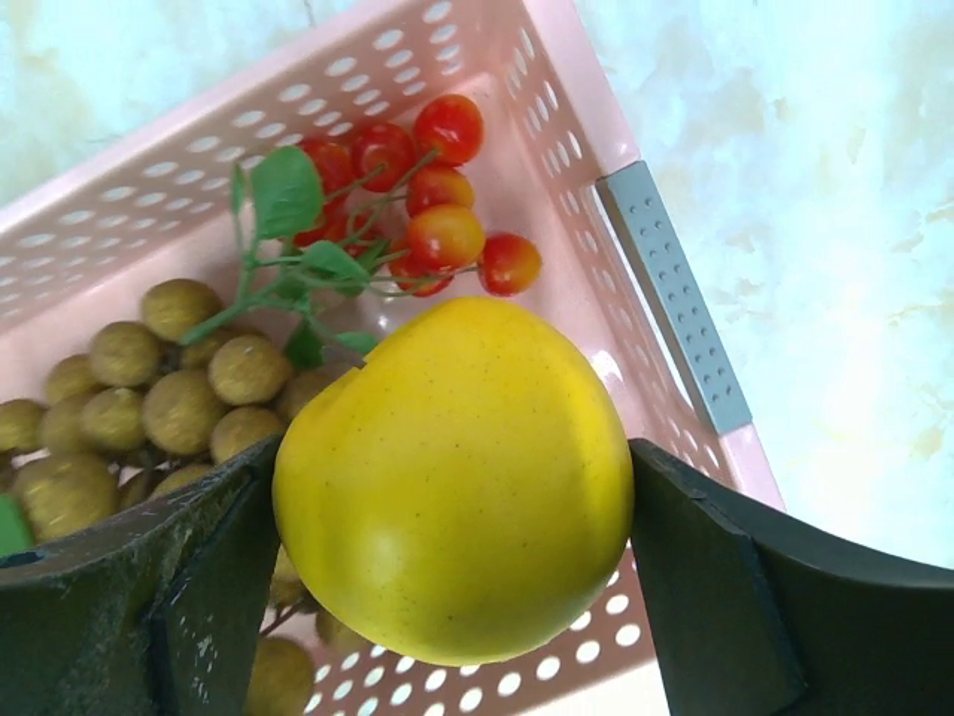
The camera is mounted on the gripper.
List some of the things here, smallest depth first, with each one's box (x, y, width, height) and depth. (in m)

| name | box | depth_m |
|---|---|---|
| green leaf sprig | [180, 146, 266, 222] | 0.172 |
| green plastic object | [0, 494, 33, 64] | 0.181 |
| pink plastic basket | [0, 0, 781, 716] | 0.191 |
| red cherry tomato | [405, 204, 81, 67] | 0.195 |
| red cherry tomato | [298, 139, 58, 74] | 0.199 |
| red cherry tomato | [350, 122, 67, 70] | 0.203 |
| red cherry tomato | [413, 94, 71, 72] | 0.204 |
| red cherry tomato | [405, 164, 71, 54] | 0.206 |
| red cherry tomato | [388, 242, 67, 55] | 0.208 |
| red cherry tomato | [478, 233, 65, 64] | 0.219 |

